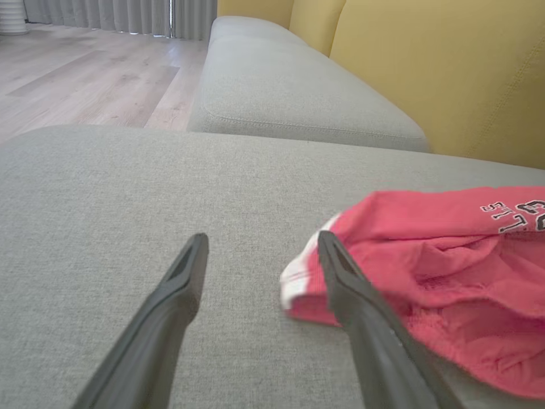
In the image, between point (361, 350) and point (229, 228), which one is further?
point (229, 228)

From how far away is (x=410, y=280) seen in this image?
181 mm

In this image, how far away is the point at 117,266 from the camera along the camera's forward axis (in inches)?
7.31

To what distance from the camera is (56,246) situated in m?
0.192

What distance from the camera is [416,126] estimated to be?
2.265 feet

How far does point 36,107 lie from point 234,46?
3.148ft

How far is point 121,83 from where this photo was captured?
5.375 feet

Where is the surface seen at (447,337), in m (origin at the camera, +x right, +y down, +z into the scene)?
(0.106, 0.080, 0.165)

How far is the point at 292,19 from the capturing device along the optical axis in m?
2.339

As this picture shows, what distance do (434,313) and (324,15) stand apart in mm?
1774

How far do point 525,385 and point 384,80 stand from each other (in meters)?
0.971

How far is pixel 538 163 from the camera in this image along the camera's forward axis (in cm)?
63.4

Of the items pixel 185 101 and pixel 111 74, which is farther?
pixel 111 74

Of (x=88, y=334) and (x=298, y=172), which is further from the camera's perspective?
(x=298, y=172)

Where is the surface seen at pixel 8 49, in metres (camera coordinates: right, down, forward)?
(-1.970, -1.167, 1.933)

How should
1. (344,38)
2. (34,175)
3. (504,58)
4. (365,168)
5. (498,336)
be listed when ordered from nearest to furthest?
(498,336)
(34,175)
(365,168)
(504,58)
(344,38)

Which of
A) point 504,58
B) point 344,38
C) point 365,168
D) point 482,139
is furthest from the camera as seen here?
point 344,38

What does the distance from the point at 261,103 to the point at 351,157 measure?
29.2 cm

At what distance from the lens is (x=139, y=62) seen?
2.078 meters

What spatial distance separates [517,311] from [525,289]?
3.8cm

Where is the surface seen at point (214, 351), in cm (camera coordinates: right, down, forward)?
(-3.3, 8.4, 15.4)

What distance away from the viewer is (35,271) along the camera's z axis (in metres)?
0.174

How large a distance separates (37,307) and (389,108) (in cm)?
78.6
